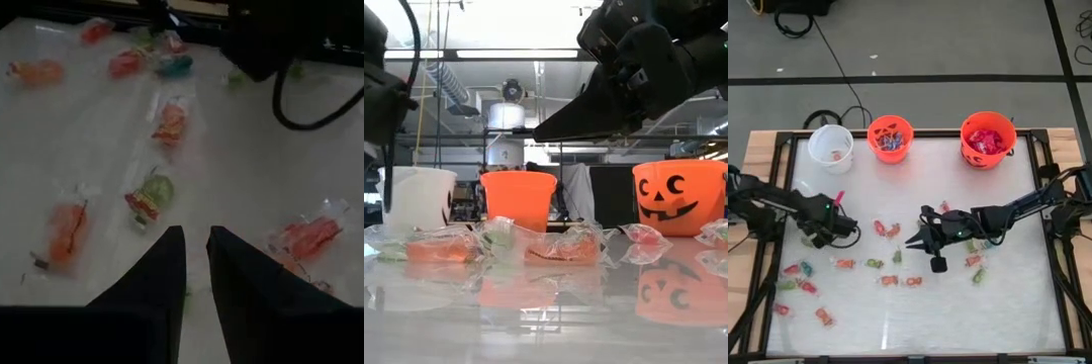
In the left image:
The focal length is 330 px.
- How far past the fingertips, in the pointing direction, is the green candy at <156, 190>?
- It's 13.4 cm.
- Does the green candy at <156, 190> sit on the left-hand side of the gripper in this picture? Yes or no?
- Yes.
